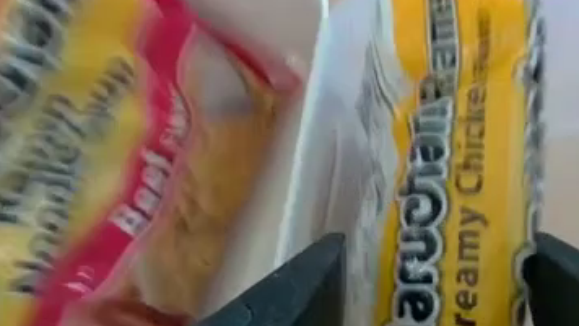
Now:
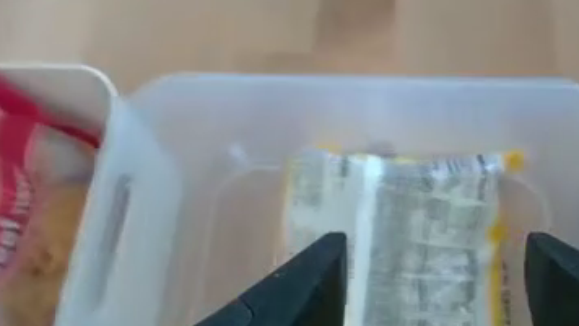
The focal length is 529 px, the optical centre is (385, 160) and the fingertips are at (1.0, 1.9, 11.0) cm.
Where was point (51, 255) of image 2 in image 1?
[199, 204]
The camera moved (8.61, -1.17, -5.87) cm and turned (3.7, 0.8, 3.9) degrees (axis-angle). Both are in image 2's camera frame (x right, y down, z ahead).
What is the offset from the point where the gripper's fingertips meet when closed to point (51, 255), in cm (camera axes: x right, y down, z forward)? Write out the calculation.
In image 1: (199, 204)
Lens distortion: small
With the camera's turn undone = (199, 204) rotated by (-3.7, -0.8, -3.9) degrees = (194, 252)
Parallax in x = 194 - 51 = 143 px
Pixels from centre = 194 - 385 = -191 px
Depth = (focal length * move right - pixels from centre * move ahead) / parallax = (529 * 8.61 - (-191) * (-5.87)) / 143 = (4554.69 - 1121.17) / 143 = 3433.52 / 143 = 24.0 cm
Right of the camera ≈ -15.4 cm
Down from the camera ≈ 4.3 cm
From the fingertips = (right, down, depth) - fingertips = (-15.4, 4.3, 24.0) - (1.0, 1.9, 11.0) = (-16.4, 2.4, 13.0) cm
Between the fingers? no
